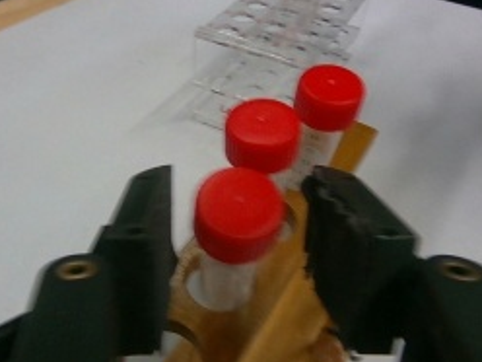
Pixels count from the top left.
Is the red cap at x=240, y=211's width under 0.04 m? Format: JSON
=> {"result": true}
